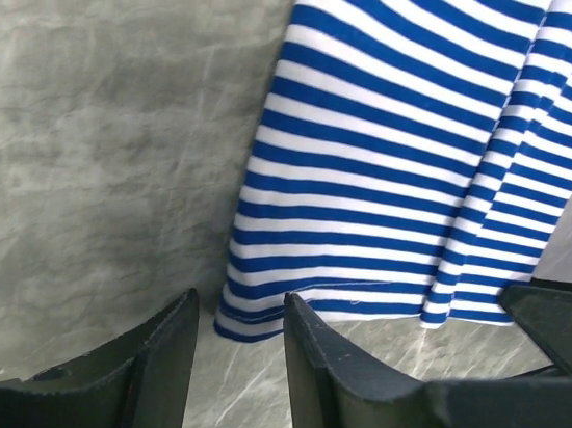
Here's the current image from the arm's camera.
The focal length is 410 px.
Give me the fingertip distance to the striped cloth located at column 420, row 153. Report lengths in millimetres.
90
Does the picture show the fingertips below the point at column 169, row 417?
no
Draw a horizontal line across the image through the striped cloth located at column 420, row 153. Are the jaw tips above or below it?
below
